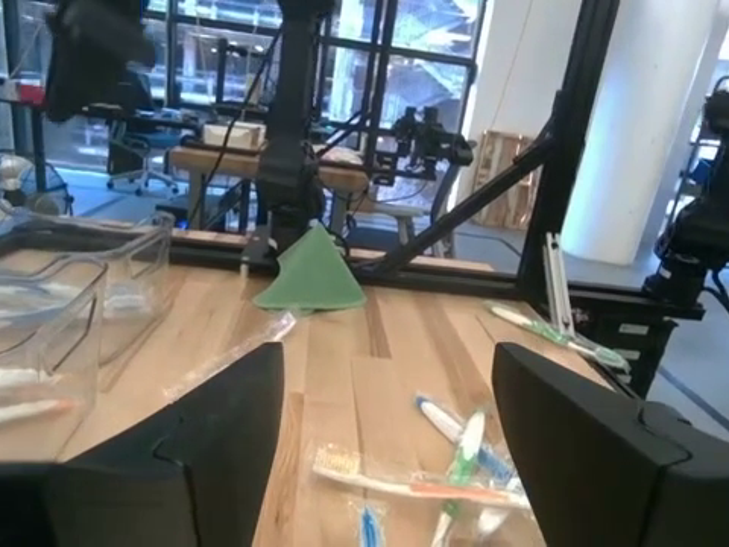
From this vantage point, how far off is the spot at (647,125)?
Answer: Depth: 374.9cm.
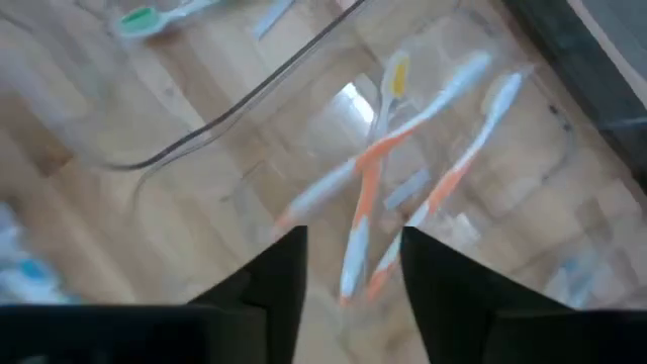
From this vantage point, how far off is the spot at (380,300)?
Answer: Depth: 24.6cm.
